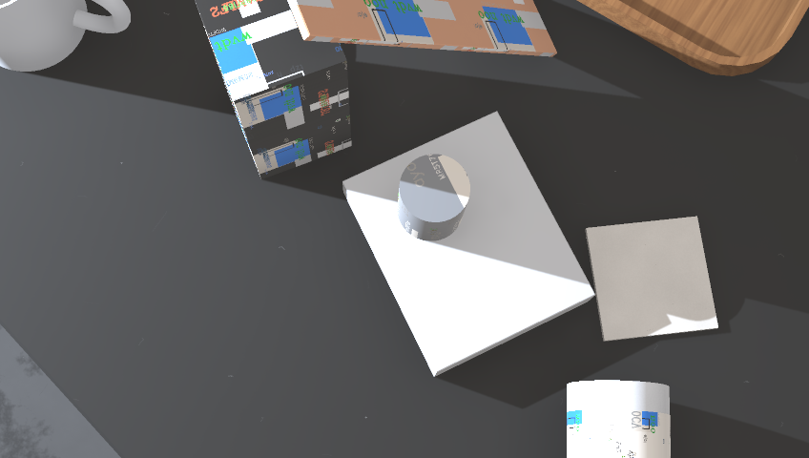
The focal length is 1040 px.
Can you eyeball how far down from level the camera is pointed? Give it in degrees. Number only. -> 76
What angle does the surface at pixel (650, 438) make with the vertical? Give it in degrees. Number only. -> 66
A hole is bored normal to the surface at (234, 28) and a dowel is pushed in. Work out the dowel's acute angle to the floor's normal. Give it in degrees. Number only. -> 0
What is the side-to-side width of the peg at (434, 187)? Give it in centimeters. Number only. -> 4
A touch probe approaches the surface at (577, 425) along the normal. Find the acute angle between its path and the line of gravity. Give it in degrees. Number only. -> 64
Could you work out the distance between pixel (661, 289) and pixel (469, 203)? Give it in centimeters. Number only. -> 12
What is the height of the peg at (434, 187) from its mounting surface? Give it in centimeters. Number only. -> 4
